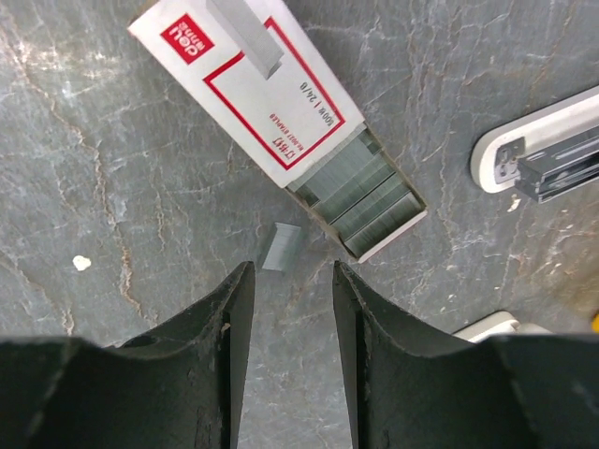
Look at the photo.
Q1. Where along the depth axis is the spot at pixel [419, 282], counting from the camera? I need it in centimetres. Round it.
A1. 20 cm

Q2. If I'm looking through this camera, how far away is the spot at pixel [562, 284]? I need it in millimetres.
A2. 242 mm

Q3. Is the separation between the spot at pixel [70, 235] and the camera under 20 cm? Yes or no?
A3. Yes

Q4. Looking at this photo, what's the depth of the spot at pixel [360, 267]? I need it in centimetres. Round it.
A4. 18 cm

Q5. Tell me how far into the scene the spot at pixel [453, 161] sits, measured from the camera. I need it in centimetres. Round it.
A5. 16 cm

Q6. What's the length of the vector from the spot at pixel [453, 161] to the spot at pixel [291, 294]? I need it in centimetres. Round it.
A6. 10 cm

